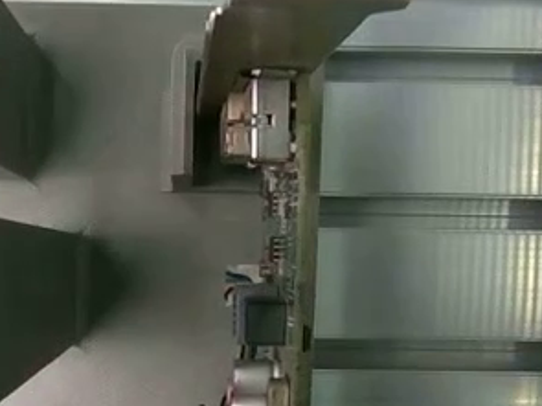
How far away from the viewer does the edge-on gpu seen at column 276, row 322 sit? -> 0.123 m
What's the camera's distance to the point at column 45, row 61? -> 0.193 m
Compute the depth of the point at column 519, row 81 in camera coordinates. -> 0.212 m
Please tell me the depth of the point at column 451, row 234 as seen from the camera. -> 0.208 m
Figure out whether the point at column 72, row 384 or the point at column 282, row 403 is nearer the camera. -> the point at column 282, row 403
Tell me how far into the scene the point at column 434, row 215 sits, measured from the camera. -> 0.208 m
